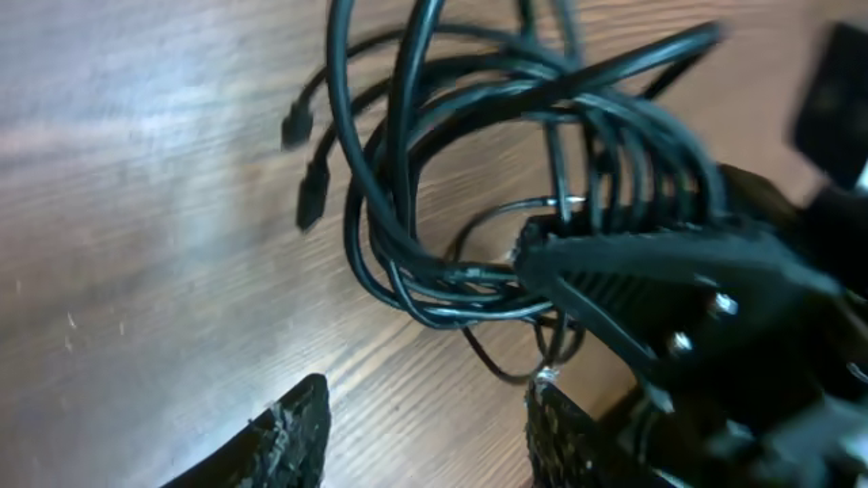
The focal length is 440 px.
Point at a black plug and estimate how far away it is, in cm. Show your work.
Pixel: (315, 183)
Edges: (306, 231), (317, 164)
Size in pixels = √((317 − 306)² + (231 − 164)²) = 68 px
Physical size ≈ 3.9 cm
Distance = focal length × physical size ÷ size in pixels = 440 × 3.9 ÷ 68 = 25.2 cm
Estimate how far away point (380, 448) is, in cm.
29.2
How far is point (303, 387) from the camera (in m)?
0.09
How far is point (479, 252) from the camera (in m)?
0.33
